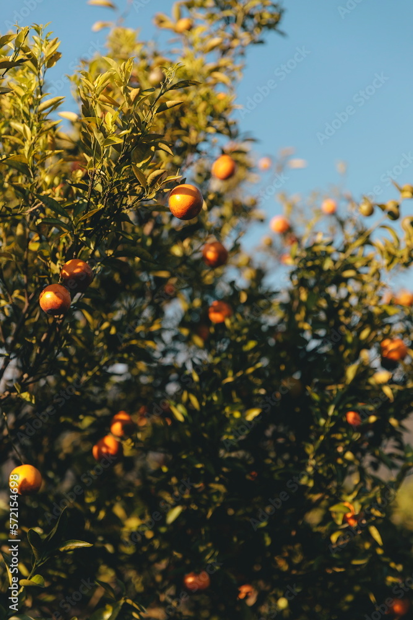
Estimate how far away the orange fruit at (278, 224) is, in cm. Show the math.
Endpoints: (269, 225), (290, 225)
Physical size ≈ 19.3 cm
Size in pixels = 290 - 269 = 21 px
Focal length ≈ 430 px
Distance from the camera = focal length · physical size / size in pixels = 430 · 19.3 / 21 = 395.2 cm
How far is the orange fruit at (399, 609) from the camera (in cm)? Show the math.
Endpoints: (389, 607), (409, 607)
Physical size ≈ 10.3 cm
Size in pixels = 409 - 389 = 20 px
Distance from the camera = focal length · physical size / size in pixels = 430 · 10.3 / 20 = 221.4 cm
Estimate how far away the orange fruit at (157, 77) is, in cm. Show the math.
Endpoints: (149, 83), (162, 71)
Physical size ≈ 11.0 cm
Size in pixels = √((162 - 149)² + (83 - 71)²) = 18 px
Distance from the camera = focal length · physical size / size in pixels = 430 · 11.0 / 18 = 262.8 cm
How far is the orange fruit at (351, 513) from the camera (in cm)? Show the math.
Endpoints: (349, 502), (351, 526)
Physical size ≈ 11.6 cm
Size in pixels = √((351 - 349)² + (526 - 502)²) = 24 px
Distance from the camera = focal length · physical size / size in pixels = 430 · 11.6 / 24 = 207.8 cm
